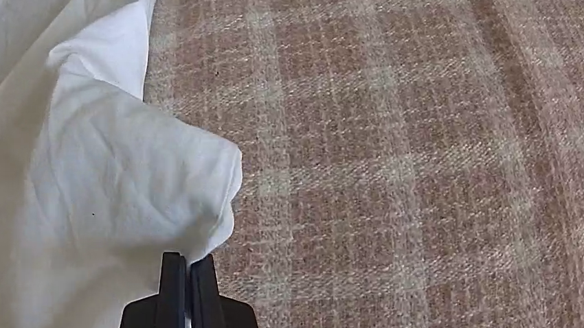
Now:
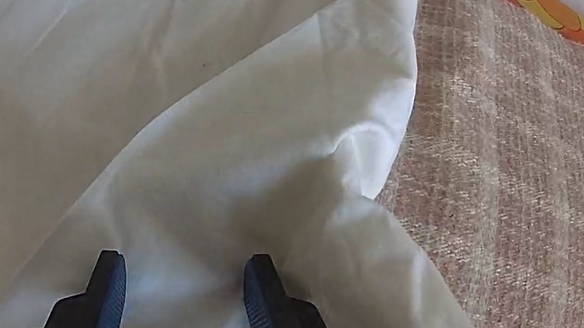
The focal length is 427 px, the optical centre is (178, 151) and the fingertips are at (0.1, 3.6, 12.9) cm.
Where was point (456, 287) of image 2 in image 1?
[243, 125]
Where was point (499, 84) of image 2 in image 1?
out of view
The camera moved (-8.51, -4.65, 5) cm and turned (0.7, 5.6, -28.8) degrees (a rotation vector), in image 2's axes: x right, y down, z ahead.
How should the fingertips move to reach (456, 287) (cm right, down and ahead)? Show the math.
Same point in image 1: (243, 125)
Lens distortion: too large to triangulate
Depth by eye ≈ 11.9 cm
Right of the camera ≈ 9.6 cm
Down from the camera ≈ 4.7 cm
Offset = (right, down, depth) - fingertips = (9.6, 4.7, 11.9) - (0.1, 3.6, 12.9) = (9.5, 1.1, -1.0) cm
Would the fingertips close on that exact spot? no
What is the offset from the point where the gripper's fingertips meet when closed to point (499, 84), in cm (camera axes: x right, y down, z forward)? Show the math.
Same point in image 1: out of view, so can't triangulate
Depth by eye ≈ 16.7 cm
Right of the camera ≈ 16.1 cm
Down from the camera ≈ -3.4 cm
Offset = (right, down, depth) - fingertips = (16.1, -3.4, 16.7) - (0.1, 3.6, 12.9) = (16.0, -7.0, 3.8) cm
Would the fingertips close on that exact spot? no
